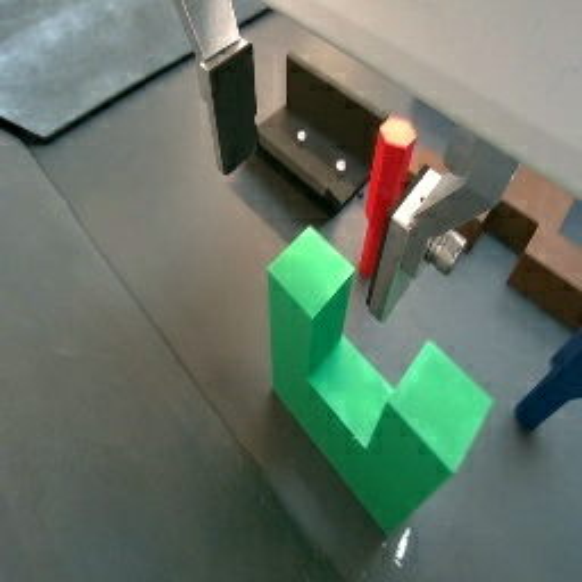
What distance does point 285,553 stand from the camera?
0.604 ft

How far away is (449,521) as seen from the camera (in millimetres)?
212

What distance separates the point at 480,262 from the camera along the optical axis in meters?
0.300

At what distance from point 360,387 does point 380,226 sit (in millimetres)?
102

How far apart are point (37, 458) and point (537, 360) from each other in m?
0.312

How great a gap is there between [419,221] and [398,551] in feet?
0.542

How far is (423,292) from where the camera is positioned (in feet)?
0.944

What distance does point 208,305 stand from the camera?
11.14 inches

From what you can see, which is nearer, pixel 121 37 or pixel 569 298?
pixel 569 298

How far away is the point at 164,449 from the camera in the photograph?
189 millimetres

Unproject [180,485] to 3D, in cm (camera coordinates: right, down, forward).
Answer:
(-5.2, 7.4, 17.8)

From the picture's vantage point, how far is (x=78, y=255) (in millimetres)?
274

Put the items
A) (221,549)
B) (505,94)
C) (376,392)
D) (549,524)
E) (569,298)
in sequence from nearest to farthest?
1. (505,94)
2. (221,549)
3. (376,392)
4. (549,524)
5. (569,298)

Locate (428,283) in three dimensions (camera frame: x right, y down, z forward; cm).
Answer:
(11.9, -0.5, 29.2)

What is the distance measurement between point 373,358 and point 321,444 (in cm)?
6.6

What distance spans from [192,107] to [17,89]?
175 mm

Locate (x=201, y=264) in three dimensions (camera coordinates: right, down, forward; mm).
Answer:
(-71, -17, 302)

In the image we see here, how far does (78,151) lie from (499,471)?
432 millimetres

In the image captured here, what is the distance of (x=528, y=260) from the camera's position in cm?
26.8

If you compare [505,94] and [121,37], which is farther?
[121,37]

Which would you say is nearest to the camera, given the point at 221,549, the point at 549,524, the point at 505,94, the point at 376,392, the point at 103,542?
the point at 505,94

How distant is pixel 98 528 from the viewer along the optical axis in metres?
0.143

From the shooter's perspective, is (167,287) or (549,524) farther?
(167,287)
